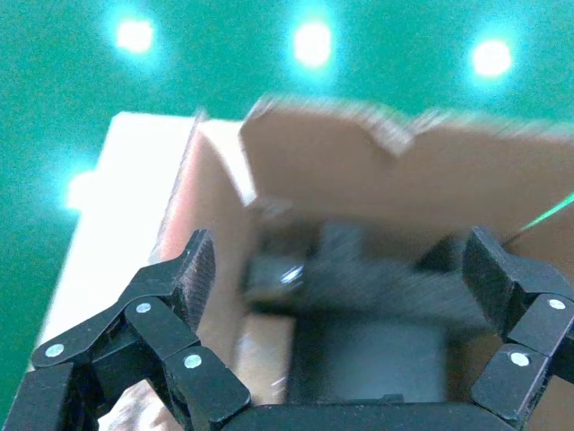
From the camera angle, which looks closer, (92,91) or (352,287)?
(352,287)

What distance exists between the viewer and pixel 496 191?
11.19 inches

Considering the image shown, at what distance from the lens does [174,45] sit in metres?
0.498

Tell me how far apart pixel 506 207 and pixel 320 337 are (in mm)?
218

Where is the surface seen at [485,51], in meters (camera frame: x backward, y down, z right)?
(-0.480, -0.208, 0.253)

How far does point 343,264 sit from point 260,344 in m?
0.122

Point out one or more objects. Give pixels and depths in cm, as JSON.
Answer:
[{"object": "carton", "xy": [433, 170], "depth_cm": 27.1}]

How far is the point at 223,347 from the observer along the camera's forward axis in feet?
1.122

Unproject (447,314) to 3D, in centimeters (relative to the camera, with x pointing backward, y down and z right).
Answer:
(-32.8, 8.6, 13.9)

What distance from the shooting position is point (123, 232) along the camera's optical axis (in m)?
0.431

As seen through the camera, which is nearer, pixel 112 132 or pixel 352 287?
pixel 352 287

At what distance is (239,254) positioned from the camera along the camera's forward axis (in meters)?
0.358

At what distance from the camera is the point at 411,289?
331 millimetres

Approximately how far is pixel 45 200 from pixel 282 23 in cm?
35.1

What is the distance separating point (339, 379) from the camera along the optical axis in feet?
1.279

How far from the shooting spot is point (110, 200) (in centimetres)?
44.2

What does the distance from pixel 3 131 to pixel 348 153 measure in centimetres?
42.7

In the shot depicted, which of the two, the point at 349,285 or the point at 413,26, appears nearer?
the point at 349,285
